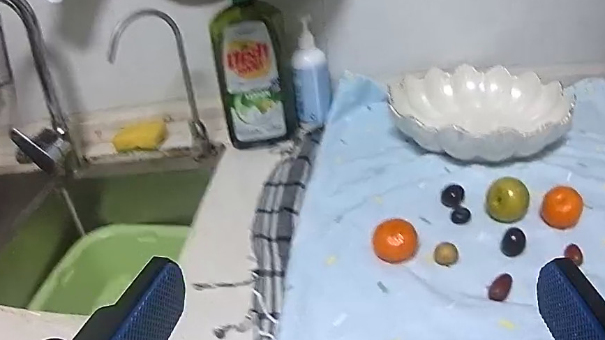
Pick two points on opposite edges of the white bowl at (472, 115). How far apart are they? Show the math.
Real span ≈ 27.1 cm
Edge pixels: (390, 109), (571, 118)
Apparent span = √((571 - 390)² + (118 - 109)²) = 181 px
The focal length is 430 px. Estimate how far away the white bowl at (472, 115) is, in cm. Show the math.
Depth = focal length × real span / apparent span = 430 × 27.1 / 181 = 64.4 cm
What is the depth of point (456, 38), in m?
0.733
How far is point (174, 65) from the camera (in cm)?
70.9
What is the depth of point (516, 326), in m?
0.304
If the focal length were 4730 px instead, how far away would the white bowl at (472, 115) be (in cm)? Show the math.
Depth = focal length × real span / apparent span = 4730 × 27.1 / 181 = 708.2 cm
